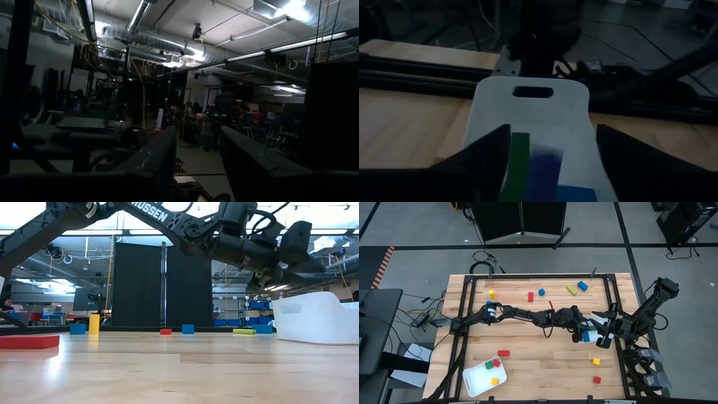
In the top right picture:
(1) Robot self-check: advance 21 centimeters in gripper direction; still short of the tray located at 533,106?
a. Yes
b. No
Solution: b.
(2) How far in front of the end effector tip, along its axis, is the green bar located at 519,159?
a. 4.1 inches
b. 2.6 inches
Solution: b.
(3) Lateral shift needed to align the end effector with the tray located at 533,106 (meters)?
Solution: left by 0.018 meters
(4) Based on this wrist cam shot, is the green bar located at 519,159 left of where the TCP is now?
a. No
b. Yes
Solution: b.
